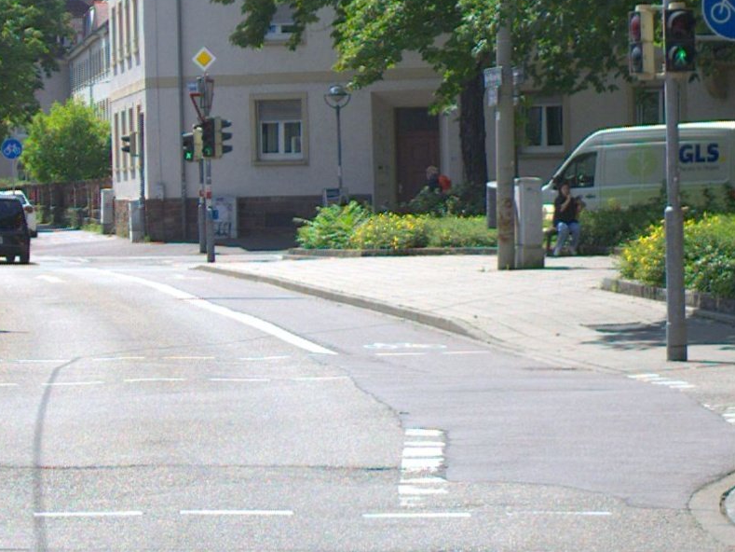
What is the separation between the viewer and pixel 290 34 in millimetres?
73926

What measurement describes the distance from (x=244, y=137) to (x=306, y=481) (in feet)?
165

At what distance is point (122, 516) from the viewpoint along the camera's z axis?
50.5 ft

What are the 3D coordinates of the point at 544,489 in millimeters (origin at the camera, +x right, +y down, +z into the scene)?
(929, 1117, 16913)

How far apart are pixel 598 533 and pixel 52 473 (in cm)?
410

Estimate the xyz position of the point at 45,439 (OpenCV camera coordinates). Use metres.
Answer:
(-2.05, 1.04, 20.28)

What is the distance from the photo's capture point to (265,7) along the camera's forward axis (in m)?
73.3

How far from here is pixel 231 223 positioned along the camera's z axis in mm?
67357

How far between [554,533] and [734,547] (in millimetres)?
886

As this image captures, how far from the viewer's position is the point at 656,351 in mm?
31910

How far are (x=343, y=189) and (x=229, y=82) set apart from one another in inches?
507

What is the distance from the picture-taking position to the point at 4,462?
61.0 ft

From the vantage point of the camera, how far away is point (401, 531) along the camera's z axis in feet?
48.2

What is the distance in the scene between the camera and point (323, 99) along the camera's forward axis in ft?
262

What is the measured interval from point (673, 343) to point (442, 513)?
17752 millimetres

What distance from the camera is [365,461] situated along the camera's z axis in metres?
18.8

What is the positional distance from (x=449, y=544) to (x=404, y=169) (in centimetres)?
6554

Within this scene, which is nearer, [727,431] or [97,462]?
[97,462]

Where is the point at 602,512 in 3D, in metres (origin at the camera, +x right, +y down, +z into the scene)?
(1.15, 1.15, 15.77)
